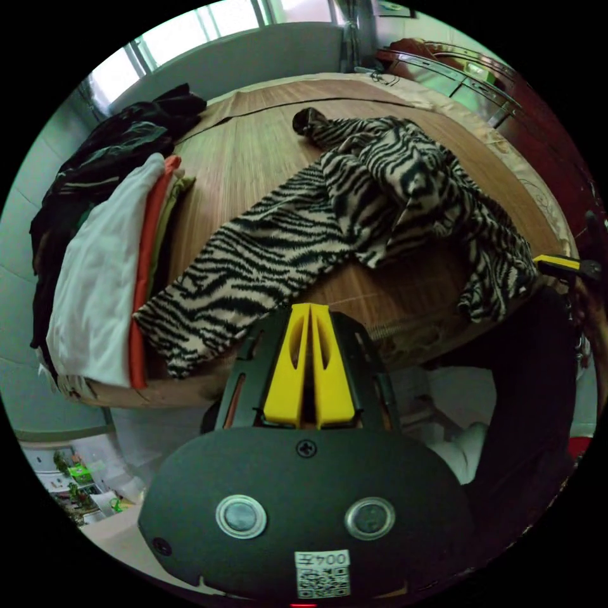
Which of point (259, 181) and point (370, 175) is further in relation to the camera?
point (259, 181)

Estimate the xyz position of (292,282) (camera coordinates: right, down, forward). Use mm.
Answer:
(-21, -39, 255)

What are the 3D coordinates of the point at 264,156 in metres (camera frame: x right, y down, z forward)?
(-0.117, -0.416, 0.369)

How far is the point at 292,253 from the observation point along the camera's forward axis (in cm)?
27.3

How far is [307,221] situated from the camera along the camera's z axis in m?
0.286

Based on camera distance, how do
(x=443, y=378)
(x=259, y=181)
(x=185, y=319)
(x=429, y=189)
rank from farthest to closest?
1. (x=443, y=378)
2. (x=259, y=181)
3. (x=185, y=319)
4. (x=429, y=189)

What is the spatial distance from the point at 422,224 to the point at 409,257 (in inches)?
3.79

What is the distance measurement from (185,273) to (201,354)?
160 millimetres

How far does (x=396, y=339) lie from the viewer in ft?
0.792

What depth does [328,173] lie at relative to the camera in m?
0.266

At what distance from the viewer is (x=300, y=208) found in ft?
0.960

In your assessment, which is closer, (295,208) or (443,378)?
(295,208)

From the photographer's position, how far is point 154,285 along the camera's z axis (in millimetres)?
267

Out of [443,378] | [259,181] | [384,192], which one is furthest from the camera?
[443,378]

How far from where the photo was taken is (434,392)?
951 millimetres

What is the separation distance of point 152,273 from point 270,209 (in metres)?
0.262

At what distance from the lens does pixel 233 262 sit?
27.3 centimetres

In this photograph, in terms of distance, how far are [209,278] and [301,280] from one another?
0.518 feet

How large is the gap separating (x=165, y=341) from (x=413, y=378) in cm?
125.7

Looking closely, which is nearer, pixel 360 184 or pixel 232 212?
pixel 360 184

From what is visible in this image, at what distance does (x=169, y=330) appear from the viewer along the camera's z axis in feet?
0.828

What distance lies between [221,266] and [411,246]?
28.5 cm

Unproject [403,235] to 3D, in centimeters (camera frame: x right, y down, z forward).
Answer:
(11.5, -8.9, 18.6)
